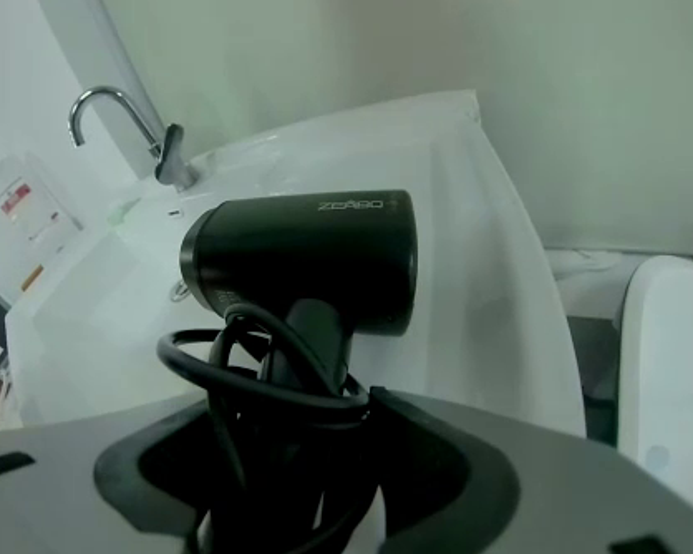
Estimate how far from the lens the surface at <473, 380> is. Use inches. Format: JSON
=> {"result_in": 3.9}
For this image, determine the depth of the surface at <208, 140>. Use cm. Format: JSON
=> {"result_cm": 52.1}
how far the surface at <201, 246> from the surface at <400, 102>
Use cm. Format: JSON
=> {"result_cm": 32.1}
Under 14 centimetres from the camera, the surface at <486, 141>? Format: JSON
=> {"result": false}
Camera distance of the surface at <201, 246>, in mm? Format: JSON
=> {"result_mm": 104}
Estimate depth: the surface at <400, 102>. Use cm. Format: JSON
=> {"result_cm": 29.1}
